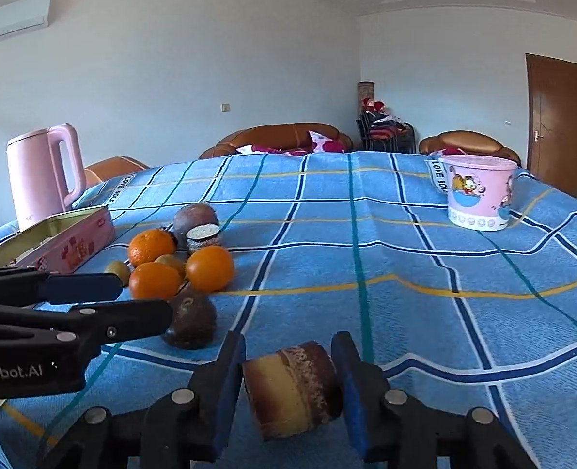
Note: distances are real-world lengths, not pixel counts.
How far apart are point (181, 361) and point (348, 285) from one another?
4.84 inches

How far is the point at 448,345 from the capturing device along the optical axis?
145 millimetres

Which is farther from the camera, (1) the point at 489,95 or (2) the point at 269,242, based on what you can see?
(1) the point at 489,95

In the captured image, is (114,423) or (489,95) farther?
(489,95)

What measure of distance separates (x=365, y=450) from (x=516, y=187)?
1.388ft

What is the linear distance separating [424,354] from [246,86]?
327.0 centimetres

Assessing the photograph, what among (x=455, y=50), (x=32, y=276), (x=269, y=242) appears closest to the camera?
(x=32, y=276)

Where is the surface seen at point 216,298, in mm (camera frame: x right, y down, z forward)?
(-54, 47, 214)

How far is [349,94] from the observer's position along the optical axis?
4.114 metres

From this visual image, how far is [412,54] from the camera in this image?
11.594 ft

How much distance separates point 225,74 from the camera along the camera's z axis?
270.4cm

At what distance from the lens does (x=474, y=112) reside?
10.529 feet

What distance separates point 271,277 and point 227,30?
327.8 cm

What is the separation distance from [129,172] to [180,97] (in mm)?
1546

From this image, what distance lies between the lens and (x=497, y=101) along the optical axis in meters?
2.934

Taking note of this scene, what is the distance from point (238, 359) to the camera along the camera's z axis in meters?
0.100

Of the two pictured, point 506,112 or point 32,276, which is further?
point 506,112

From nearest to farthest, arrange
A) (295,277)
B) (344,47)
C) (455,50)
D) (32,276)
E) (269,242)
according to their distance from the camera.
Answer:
(32,276) < (295,277) < (269,242) < (455,50) < (344,47)

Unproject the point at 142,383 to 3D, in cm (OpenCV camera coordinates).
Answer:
(-8.1, 8.1, 13.6)

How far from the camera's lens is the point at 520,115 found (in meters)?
2.772

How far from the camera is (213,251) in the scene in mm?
224

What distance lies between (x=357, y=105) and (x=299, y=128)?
5.451 ft

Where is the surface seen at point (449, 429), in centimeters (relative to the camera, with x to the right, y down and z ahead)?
(4.2, 4.9, 5.6)
